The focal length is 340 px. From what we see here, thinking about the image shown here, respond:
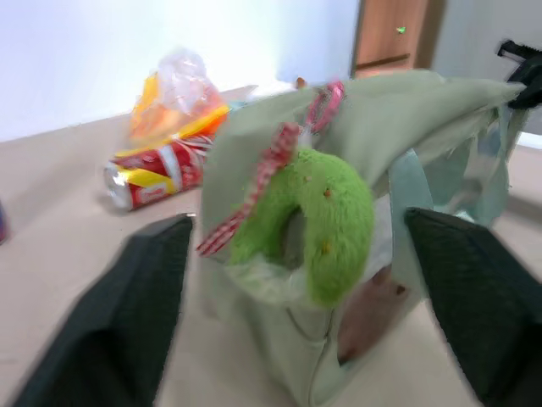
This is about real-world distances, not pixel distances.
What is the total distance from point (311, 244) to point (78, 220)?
309 millimetres

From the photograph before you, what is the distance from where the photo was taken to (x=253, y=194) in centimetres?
11.8

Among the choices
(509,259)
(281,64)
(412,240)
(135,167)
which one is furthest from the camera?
(281,64)

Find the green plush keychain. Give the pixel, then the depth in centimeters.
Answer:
(326, 222), 9.4 centimeters

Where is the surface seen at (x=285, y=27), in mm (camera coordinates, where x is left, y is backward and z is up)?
(-38, -842, 449)

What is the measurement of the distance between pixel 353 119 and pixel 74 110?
0.559 meters

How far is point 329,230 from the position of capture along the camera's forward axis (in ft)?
0.304

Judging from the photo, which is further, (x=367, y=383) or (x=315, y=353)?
(x=367, y=383)

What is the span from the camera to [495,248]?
7.0cm

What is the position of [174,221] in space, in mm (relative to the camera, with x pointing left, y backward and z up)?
(27, -93, -5)

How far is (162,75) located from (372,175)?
0.356 metres

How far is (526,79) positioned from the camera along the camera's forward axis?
239 millimetres

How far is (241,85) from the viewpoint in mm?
809

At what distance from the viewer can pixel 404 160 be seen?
0.124m

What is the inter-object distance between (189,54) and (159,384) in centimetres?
38.6

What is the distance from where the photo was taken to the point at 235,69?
0.776 meters

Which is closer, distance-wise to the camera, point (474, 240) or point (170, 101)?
point (474, 240)

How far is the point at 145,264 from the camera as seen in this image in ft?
0.229

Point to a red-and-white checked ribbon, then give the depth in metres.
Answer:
(258, 181), 0.117 metres
